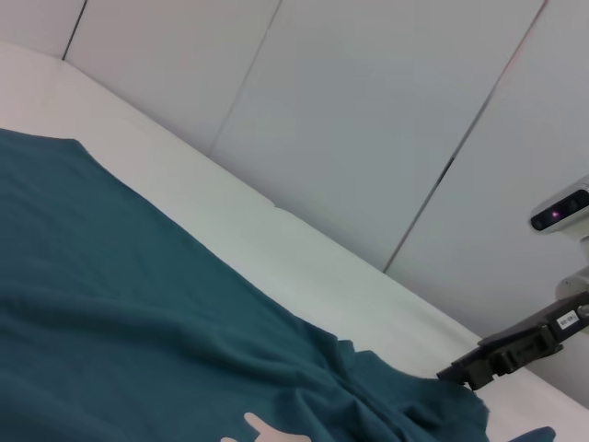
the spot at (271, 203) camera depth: 91 centimeters
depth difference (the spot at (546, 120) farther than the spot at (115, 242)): 30 centimeters
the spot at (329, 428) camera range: 37 centimeters
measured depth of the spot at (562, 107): 77 centimeters
